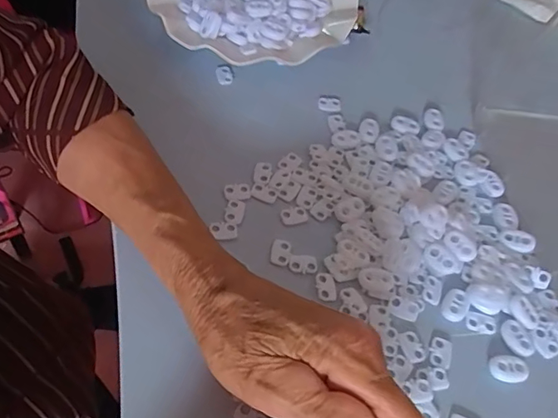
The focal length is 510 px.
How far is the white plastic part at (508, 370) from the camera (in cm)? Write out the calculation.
Endpoints: (488, 368), (528, 369)
Physical span ≈ 2.3 cm
Span in the image = √((528 − 488)² + (369 − 368)²) = 40 px
Distance from the camera = focal length × physical span / span in the image = 510 × 2.3 / 40 = 29.3 cm
